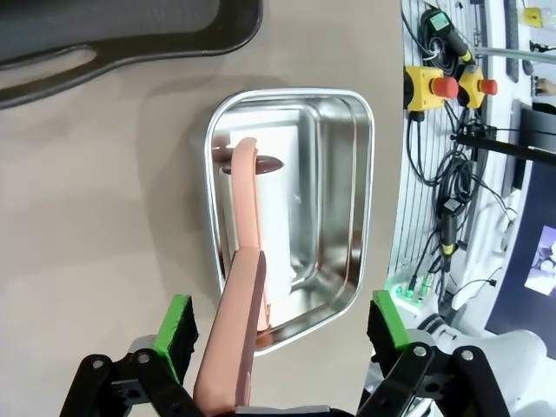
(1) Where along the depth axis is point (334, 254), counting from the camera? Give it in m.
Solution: 0.281 metres.
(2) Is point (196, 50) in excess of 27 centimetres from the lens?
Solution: No.
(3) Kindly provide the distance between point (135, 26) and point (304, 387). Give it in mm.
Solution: 428 millimetres.
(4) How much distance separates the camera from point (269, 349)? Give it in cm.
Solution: 22.5 centimetres.
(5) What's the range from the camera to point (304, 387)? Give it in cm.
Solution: 37.5 centimetres.
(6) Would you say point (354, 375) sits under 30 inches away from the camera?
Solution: Yes.
